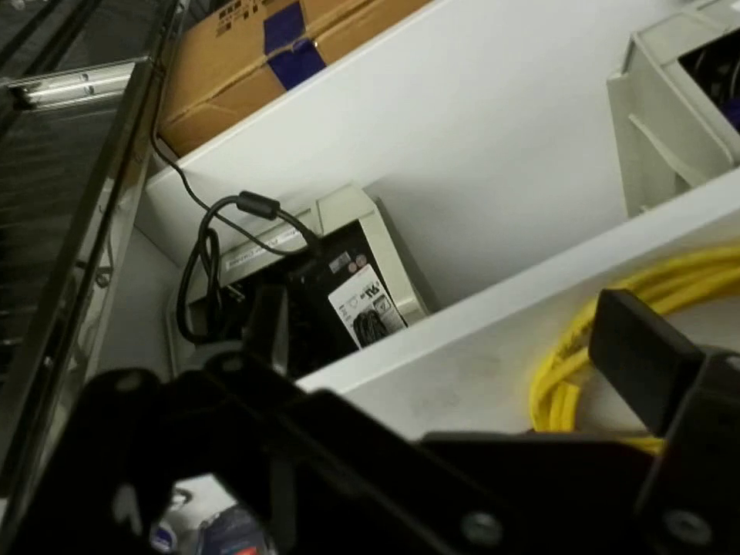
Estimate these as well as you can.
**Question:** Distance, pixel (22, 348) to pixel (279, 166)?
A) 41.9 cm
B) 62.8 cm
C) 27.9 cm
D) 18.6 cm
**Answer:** C

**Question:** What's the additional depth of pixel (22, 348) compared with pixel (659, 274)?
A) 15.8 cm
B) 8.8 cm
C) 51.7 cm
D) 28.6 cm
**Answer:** B

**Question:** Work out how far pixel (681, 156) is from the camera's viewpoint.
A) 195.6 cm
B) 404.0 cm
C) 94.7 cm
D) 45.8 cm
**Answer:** D

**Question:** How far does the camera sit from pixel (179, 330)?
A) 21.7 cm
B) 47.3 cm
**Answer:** B

